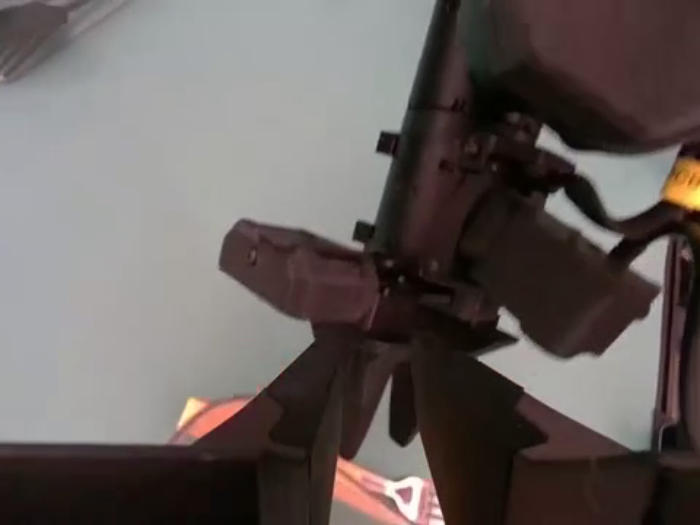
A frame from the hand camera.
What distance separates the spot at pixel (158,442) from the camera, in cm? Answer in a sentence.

The spot at pixel (158,442) has a depth from the camera of 25.2 cm.

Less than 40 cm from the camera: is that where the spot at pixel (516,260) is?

yes

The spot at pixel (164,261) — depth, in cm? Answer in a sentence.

In camera coordinates, the spot at pixel (164,261) has a depth of 29.6 cm.

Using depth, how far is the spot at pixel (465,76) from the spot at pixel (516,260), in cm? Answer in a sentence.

The spot at pixel (516,260) lies at a distance from the spot at pixel (465,76) of about 7.0 cm.

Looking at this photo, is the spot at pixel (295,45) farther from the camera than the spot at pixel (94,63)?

yes

